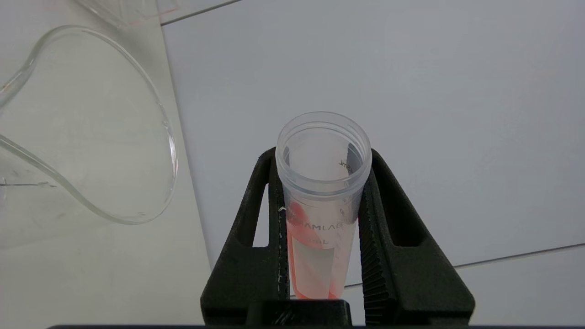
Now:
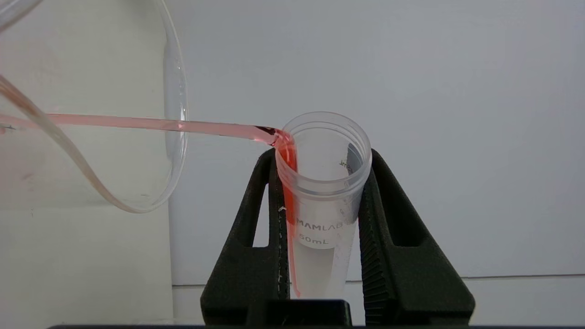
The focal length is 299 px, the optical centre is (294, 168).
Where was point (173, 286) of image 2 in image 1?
hidden
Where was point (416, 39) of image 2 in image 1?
[402, 31]
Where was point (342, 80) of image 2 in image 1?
[339, 87]
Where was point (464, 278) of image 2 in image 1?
[510, 259]
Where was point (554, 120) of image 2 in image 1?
[571, 75]
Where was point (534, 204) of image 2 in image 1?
[571, 167]
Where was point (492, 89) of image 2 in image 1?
[493, 59]
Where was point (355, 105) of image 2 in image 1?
[356, 107]
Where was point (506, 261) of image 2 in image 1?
[554, 233]
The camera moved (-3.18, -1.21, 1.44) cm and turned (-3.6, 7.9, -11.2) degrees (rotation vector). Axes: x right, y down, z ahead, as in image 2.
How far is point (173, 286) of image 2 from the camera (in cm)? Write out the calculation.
Match in image 1: hidden, so can't triangulate
Depth by eye ≈ 37.1 cm
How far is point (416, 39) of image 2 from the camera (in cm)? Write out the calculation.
Match in image 1: (402, 31)
Lens distortion: small
Corrected for the turn = (402, 31) rotated by (3.6, -7.9, 11.2) degrees = (385, 34)
Parallax in x = 385 - 416 = -31 px
Pixels from centre = 385 - 294 = 91 px
Depth = (focal length * move right - pixels from centre * move ahead) / parallax = (299 * (-3.18) - 91 * 1.44) / (-31) = (-950.82 - 131.04) / (-31) = -1081.86 / (-31) = 34.9 cm
